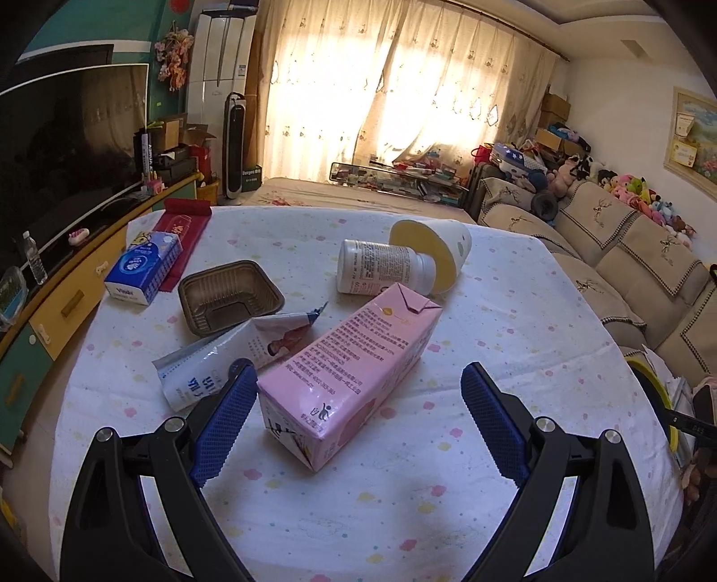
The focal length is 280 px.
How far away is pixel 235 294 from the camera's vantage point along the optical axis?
0.699 feet

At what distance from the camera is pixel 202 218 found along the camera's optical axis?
27.0cm

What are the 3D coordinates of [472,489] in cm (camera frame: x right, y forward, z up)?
(7.0, 12.3, -11.6)

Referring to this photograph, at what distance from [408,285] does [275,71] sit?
278.4 centimetres

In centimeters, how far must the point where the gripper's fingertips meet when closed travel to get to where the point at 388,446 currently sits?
5.9

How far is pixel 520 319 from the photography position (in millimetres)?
262

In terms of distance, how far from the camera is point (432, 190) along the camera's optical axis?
7.565ft

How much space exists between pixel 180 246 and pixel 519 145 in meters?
3.041

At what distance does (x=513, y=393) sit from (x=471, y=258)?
19.5cm

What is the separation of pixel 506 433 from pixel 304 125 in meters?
2.797

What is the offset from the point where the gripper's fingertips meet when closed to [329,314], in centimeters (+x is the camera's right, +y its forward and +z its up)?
(-2.1, 9.1, 1.9)

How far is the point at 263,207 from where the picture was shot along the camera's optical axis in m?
0.306

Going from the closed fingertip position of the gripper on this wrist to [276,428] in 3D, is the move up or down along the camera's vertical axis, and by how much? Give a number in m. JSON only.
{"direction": "down", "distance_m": 0.028}

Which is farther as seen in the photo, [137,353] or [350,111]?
[350,111]

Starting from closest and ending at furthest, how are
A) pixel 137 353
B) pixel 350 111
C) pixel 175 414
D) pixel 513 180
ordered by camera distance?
pixel 175 414 → pixel 137 353 → pixel 513 180 → pixel 350 111

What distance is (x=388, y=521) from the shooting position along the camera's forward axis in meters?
0.107

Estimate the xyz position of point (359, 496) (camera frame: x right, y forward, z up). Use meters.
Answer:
(0.002, 0.117, -0.106)

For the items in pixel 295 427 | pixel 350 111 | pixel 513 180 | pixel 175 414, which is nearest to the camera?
pixel 295 427

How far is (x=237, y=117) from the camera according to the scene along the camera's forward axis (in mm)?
1684

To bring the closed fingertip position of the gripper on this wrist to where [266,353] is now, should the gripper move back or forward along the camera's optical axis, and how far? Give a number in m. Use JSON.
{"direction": "forward", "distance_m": 0.037}

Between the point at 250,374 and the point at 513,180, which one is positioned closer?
the point at 250,374

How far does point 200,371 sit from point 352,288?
136mm

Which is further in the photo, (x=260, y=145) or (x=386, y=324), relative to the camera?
(x=260, y=145)

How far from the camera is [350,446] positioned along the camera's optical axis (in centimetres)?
14.1

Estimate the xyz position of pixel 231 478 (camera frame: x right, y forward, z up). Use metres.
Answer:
(-0.066, 0.111, -0.097)

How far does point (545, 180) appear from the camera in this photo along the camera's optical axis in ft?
5.761

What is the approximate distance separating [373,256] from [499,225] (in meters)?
1.816
